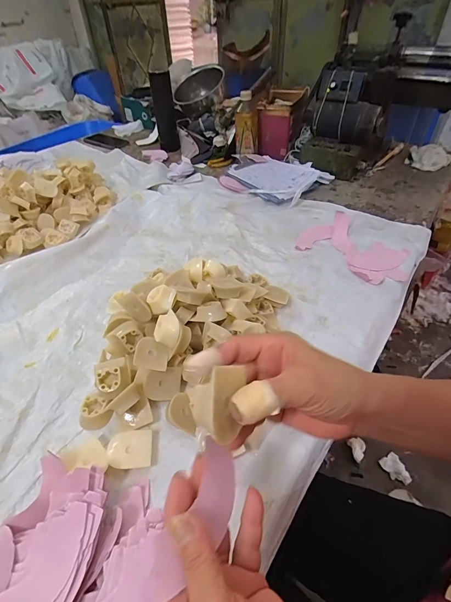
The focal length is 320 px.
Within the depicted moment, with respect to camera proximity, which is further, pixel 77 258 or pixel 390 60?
pixel 390 60

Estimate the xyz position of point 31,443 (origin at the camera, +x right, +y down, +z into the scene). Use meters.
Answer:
(-0.240, 0.176, 0.394)

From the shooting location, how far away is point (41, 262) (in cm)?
59.3

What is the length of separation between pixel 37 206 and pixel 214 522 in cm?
73.7

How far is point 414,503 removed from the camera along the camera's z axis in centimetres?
42.1

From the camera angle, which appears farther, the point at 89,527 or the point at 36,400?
the point at 36,400

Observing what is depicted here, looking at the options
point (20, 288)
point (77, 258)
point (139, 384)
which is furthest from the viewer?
point (77, 258)

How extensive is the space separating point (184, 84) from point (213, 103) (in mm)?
120

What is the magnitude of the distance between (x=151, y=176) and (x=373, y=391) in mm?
835

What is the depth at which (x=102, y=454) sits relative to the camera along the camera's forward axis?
367mm

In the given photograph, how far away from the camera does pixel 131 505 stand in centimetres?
33.7

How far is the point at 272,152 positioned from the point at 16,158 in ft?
2.477

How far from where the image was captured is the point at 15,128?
2013 mm

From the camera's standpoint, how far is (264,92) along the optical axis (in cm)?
110.6

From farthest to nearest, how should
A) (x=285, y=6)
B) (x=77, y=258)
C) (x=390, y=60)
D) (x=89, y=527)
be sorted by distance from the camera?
(x=285, y=6)
(x=390, y=60)
(x=77, y=258)
(x=89, y=527)

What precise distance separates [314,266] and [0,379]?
1.763 ft

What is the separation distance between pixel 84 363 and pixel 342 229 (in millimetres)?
552

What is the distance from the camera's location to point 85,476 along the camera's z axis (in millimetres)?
326

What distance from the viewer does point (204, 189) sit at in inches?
31.44

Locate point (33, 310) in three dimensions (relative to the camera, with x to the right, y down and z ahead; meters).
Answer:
(-0.335, 0.017, 0.555)

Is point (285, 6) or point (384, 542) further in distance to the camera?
point (285, 6)

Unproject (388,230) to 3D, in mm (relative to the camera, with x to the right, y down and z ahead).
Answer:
(342, -148, 671)

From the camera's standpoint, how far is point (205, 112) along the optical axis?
1061 mm
